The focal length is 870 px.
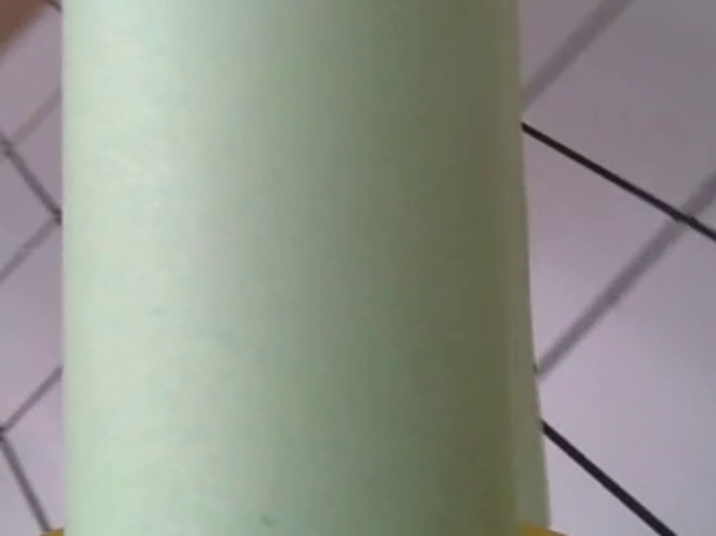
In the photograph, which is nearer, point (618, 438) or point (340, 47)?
point (340, 47)

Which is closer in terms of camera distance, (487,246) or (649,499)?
(487,246)

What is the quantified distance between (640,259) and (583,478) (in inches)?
3.60

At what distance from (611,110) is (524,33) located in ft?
0.23

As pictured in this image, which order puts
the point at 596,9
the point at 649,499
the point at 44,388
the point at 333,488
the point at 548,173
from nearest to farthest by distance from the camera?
the point at 333,488, the point at 649,499, the point at 548,173, the point at 596,9, the point at 44,388

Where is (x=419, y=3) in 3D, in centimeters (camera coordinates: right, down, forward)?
(0.4, -1.9, 6.1)

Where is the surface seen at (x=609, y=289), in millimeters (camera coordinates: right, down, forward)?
(100, 8, 358)

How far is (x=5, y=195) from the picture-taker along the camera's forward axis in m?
0.56

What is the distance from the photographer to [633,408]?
0.33 m

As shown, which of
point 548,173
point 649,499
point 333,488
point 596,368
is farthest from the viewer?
point 548,173

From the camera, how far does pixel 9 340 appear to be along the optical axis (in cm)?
49.3

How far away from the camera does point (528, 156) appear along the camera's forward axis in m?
0.40

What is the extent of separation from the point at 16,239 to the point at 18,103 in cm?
12.9

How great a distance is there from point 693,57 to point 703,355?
0.459 feet

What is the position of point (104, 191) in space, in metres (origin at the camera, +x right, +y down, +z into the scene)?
(-0.018, -0.005, 0.060)

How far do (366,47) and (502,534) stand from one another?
0.118 ft

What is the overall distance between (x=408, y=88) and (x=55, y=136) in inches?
21.91

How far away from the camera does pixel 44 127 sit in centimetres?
57.9

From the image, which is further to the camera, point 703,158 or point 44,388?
point 44,388

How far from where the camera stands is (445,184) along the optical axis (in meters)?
0.06

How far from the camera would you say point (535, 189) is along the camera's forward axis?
0.40m

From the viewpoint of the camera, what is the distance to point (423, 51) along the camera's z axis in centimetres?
6.1

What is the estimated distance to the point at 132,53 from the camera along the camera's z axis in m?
0.06
